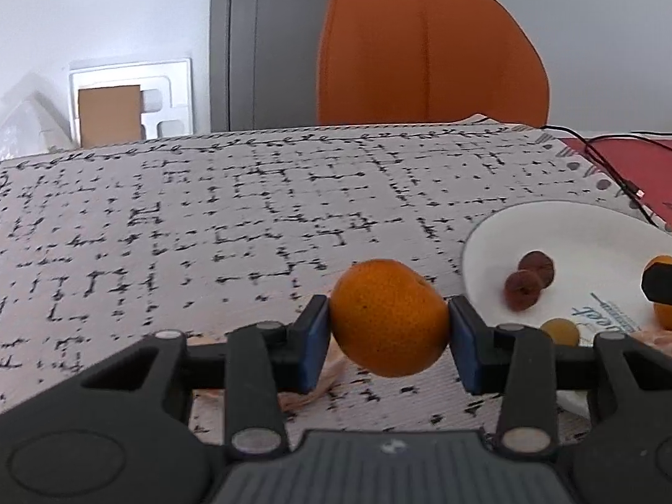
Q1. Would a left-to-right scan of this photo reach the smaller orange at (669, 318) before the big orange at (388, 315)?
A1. no

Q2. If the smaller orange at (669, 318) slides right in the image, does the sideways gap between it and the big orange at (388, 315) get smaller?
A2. no

